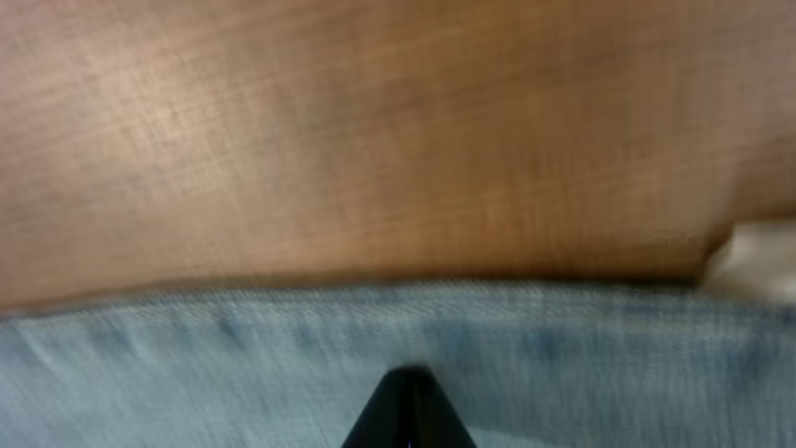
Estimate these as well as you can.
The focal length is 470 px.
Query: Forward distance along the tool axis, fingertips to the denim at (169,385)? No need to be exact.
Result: about 1 cm
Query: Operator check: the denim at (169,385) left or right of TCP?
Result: left
